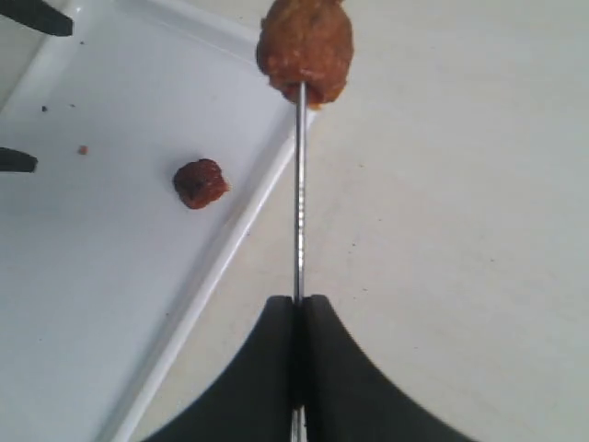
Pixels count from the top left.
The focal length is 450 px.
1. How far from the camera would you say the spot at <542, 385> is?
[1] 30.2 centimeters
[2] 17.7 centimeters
2
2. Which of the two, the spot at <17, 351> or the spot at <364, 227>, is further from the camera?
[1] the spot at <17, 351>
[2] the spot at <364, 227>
1
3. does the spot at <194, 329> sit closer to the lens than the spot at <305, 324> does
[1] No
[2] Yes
1
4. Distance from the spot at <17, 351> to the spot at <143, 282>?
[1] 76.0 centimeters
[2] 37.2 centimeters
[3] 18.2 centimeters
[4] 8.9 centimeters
4
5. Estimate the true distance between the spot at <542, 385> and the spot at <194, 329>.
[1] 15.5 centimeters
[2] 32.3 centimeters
1
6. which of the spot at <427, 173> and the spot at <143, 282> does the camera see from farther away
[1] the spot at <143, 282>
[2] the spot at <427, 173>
1
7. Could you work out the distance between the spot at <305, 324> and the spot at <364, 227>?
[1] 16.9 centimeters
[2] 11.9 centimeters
2
